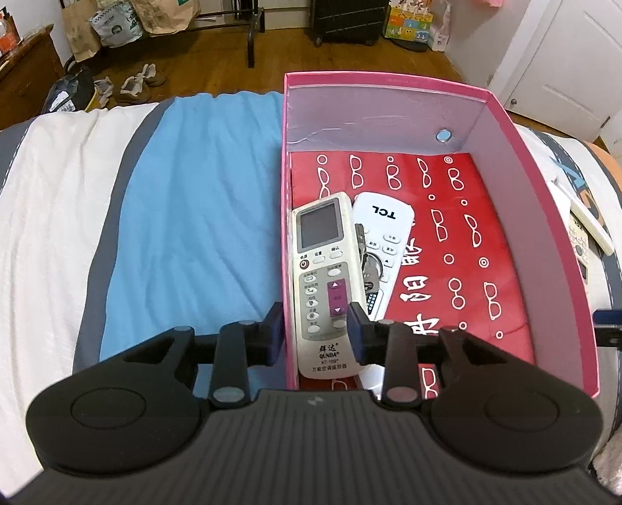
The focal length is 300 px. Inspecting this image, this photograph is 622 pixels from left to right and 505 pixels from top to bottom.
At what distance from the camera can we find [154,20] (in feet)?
2.69

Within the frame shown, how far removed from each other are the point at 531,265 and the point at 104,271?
39.8 cm

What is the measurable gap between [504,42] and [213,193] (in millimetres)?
1340

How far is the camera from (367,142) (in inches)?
11.16

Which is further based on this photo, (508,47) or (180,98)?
(508,47)

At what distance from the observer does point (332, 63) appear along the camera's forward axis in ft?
3.64

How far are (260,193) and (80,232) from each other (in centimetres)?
21.2

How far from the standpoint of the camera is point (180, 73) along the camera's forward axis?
3.393 ft

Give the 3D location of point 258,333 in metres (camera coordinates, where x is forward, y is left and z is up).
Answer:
(0.099, 0.018, -0.028)

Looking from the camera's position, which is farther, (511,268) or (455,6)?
(455,6)

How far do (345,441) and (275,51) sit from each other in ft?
4.76

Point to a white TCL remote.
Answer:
(384,234)

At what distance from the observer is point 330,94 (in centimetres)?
23.3

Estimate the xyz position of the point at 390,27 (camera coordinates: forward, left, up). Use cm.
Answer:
(117.7, -41.4, 117.3)

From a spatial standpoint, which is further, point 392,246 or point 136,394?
point 392,246

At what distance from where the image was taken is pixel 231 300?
0.24m

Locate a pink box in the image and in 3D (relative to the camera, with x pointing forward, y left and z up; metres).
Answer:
(554, 218), at (0.171, -0.188, 0.024)

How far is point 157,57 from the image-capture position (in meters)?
1.09

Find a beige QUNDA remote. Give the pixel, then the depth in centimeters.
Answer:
(323,281), 21.5 centimeters

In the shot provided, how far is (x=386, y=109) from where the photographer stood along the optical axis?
0.25m
